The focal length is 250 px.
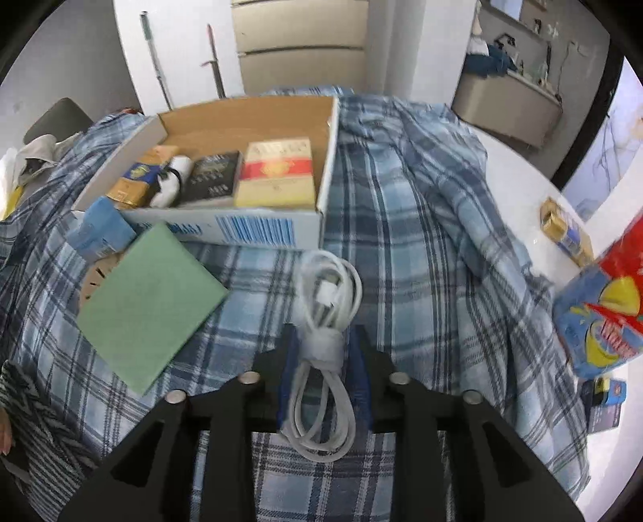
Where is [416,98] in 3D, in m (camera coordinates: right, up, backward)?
(0.473, 0.833, -0.935)

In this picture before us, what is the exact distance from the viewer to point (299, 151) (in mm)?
188

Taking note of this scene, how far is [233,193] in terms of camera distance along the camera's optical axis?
0.165 meters

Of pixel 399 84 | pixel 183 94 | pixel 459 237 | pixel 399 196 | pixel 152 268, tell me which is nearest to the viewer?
pixel 152 268

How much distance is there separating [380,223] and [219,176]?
0.429 ft

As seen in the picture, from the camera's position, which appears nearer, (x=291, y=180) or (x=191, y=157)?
(x=291, y=180)

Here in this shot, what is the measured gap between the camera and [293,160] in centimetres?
18.1

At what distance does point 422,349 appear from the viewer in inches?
5.04

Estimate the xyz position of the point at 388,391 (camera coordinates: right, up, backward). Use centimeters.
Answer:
(2.2, -4.1, -7.2)

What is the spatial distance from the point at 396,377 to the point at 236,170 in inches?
7.14

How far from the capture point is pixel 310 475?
0.096 m

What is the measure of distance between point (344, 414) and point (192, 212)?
142 mm

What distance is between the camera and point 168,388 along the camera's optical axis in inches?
4.55

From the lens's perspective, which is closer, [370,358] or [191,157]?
[370,358]

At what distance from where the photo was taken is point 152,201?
186 millimetres

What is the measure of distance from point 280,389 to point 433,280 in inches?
4.69

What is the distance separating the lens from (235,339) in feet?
0.442

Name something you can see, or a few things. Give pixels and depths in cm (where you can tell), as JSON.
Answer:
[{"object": "white roll", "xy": [175, 182], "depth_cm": 17.1}, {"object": "bright snack bag", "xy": [603, 313]}, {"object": "blue plaid cloth", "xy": [422, 249], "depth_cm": 16.3}, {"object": "coiled white cable", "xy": [328, 305]}, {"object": "cardboard box", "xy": [257, 231], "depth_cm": 14.7}, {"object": "green sheet", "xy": [151, 305], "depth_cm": 12.0}]
